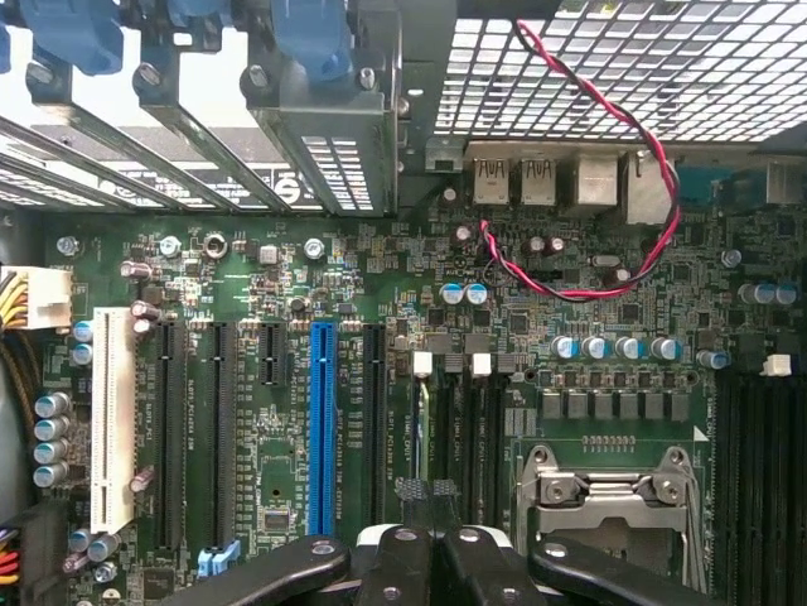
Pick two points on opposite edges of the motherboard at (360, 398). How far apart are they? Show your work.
Real span ~ 26.3 cm
Edges: (74, 406), (715, 390)
Span in the image = sqrt((715 - 74)**2 + (406 - 390)**2) = 641 px
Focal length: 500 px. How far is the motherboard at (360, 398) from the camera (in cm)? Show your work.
Distance = focal length * real span / span in the image = 500 * 26.3 / 641 = 20.5 cm
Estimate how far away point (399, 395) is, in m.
0.20
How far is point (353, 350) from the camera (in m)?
0.20
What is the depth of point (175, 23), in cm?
8.9
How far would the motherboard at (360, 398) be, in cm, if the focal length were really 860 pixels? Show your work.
Distance = focal length * real span / span in the image = 860 * 26.3 / 641 = 35.3 cm
